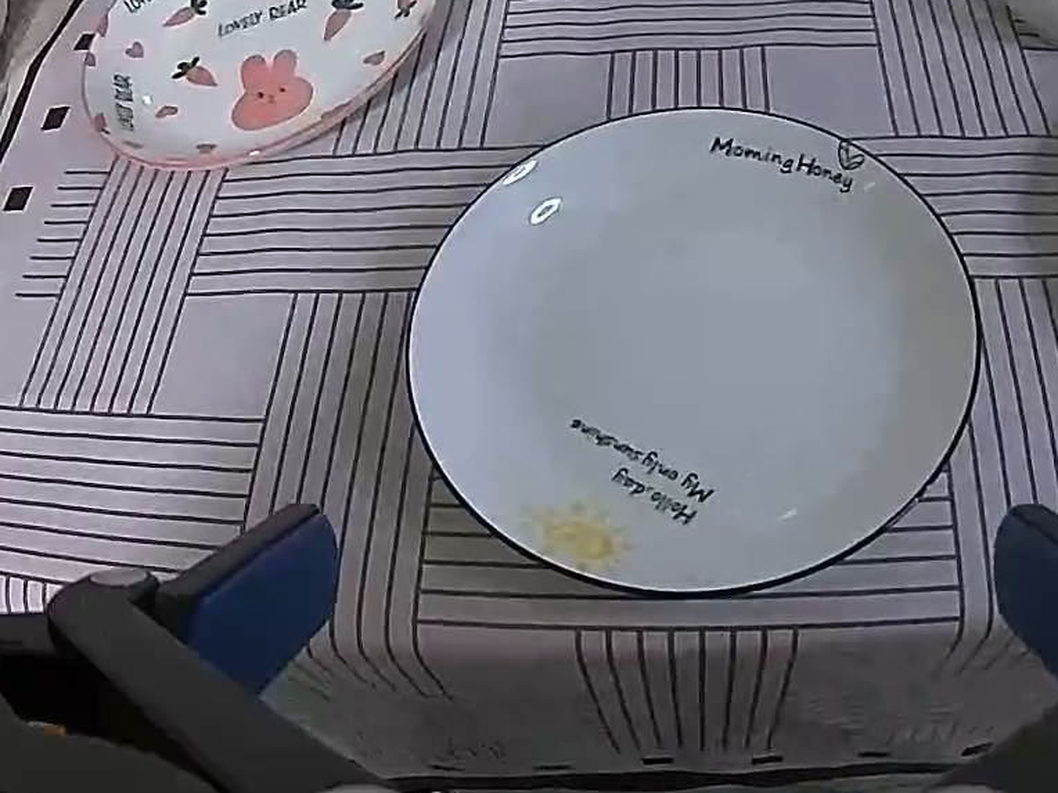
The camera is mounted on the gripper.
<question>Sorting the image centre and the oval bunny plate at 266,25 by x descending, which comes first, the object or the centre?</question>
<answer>The centre</answer>
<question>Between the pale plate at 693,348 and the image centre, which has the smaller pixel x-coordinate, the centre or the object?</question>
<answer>The centre</answer>
